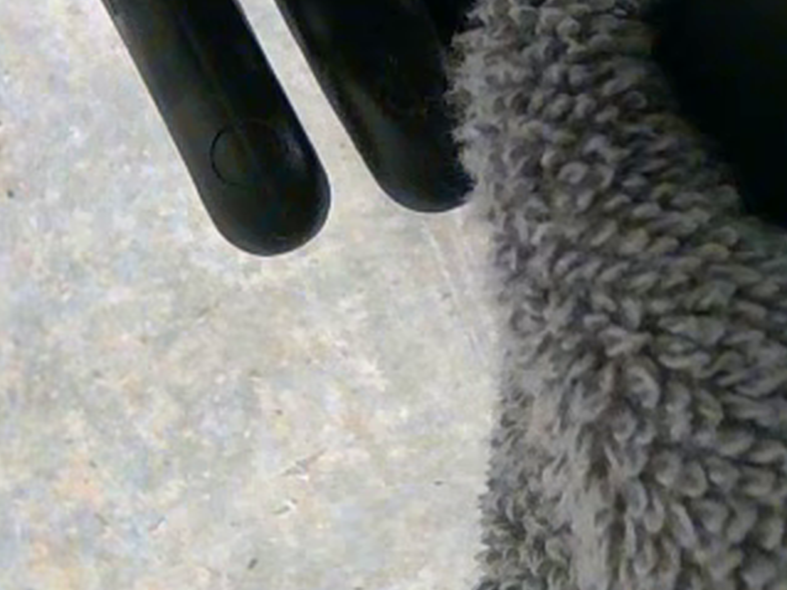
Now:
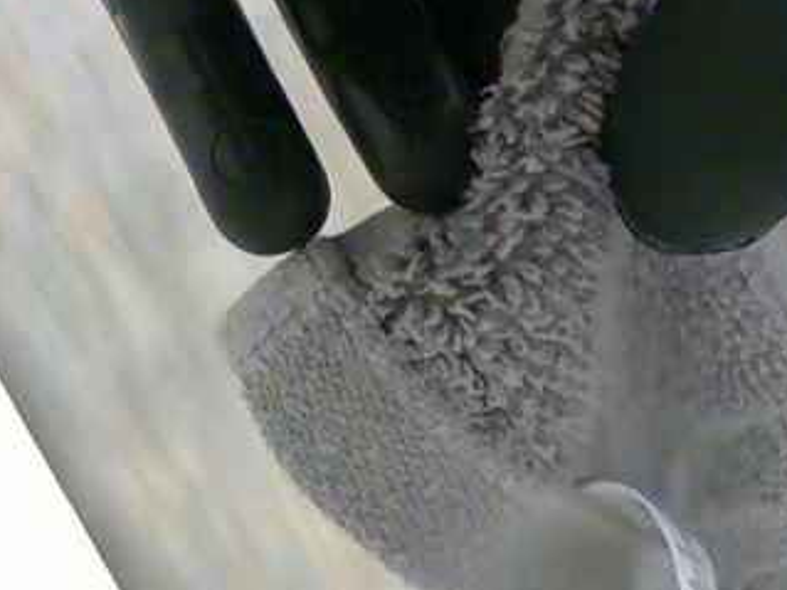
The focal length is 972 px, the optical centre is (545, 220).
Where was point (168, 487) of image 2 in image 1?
out of view
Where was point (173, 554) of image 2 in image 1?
out of view
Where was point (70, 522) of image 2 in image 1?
out of view
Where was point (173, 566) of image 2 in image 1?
out of view
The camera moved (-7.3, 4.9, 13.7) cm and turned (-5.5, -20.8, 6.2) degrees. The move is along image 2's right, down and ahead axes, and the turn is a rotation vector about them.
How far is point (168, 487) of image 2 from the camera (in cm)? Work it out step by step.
Same point in image 1: out of view, so can't triangulate
Depth ≈ 52.3 cm
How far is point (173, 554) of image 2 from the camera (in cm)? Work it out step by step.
Same point in image 1: out of view, so can't triangulate
Depth ≈ 52.3 cm
